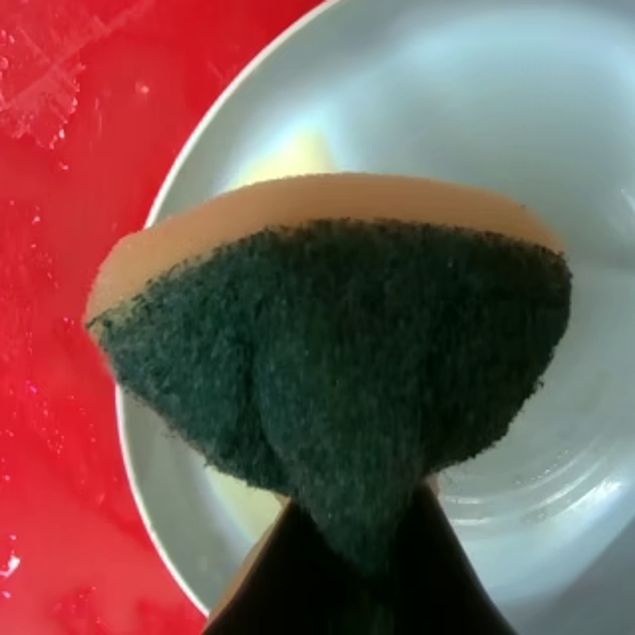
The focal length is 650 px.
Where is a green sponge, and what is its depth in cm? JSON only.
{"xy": [333, 349], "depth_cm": 7.3}
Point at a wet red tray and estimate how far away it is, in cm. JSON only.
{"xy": [36, 40], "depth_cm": 12.7}
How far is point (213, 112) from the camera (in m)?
0.132
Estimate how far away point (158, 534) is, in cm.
14.1
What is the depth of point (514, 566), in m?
0.185
